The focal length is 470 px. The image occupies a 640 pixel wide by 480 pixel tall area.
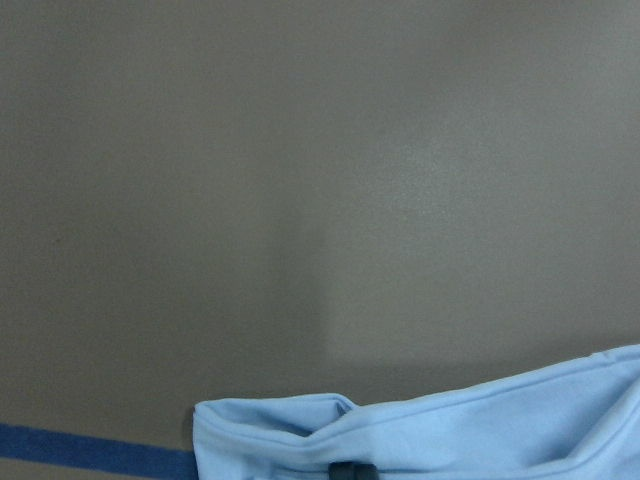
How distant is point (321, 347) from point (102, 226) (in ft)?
0.303

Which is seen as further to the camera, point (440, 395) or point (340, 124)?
point (340, 124)

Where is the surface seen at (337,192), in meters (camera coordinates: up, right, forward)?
(0.021, 0.007, 0.194)

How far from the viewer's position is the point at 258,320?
6.93 inches

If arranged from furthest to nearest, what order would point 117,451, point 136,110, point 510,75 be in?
point 510,75 → point 136,110 → point 117,451

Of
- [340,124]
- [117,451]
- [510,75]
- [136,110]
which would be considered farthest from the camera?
[510,75]

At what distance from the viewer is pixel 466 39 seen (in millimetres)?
226

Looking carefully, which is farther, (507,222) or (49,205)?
(507,222)

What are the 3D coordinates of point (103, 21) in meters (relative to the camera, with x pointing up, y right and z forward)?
(0.087, -0.085, 0.181)

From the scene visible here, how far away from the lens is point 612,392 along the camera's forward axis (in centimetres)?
19.7

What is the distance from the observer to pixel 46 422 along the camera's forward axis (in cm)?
15.2

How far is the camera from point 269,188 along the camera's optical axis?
0.187 m

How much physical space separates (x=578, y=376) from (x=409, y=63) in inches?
6.15

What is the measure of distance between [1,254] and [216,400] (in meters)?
0.089

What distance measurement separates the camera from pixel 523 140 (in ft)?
0.733

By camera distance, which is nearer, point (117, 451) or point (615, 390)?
point (117, 451)

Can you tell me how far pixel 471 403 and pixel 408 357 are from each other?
0.029 m

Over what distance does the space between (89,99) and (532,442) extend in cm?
21.8

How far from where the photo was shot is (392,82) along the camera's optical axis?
0.691 ft

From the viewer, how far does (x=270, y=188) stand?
187 millimetres

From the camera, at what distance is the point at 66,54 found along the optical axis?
0.575ft

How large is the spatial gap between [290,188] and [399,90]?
2.78 inches

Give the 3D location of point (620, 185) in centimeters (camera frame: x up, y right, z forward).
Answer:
(2.9, 15.2, 23.4)
